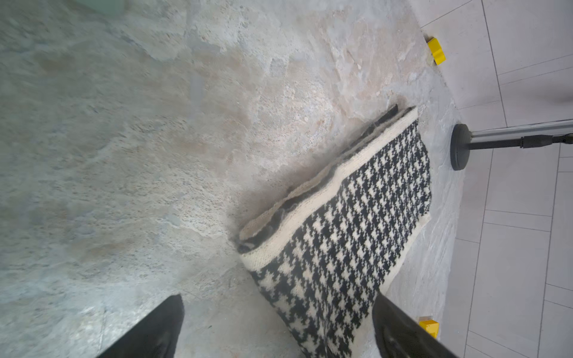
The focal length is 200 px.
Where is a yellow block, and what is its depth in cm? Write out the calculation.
Position in the image: (438, 55)
Edges: (431, 39), (441, 62)
Span in the image = √((441 − 431)² + (62 − 39)²) = 25 px
True span ≈ 4.8 cm
Depth = focal length × true span ÷ span in the image = 200 × 4.8 ÷ 25 = 38.4 cm
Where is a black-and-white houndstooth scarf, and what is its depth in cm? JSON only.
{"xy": [323, 250], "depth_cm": 21.3}
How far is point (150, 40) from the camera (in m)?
0.127
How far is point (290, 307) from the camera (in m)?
0.178
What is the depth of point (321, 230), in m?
0.210
